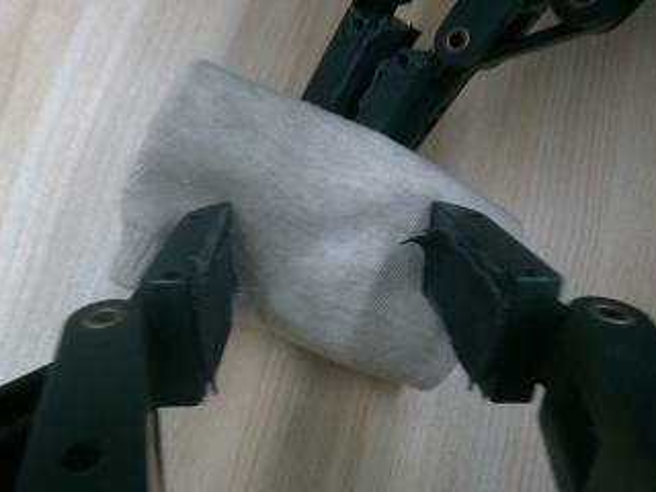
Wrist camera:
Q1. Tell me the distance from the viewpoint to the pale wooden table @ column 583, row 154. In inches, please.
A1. 5.9 in.

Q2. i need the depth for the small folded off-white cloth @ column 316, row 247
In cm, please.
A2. 10.8 cm.

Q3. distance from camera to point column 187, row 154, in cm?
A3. 9.2 cm.

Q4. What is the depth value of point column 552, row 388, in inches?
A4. 3.0 in.

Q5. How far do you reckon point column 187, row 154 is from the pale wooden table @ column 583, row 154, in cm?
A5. 12.8 cm.

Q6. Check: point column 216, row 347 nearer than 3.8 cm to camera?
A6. No.

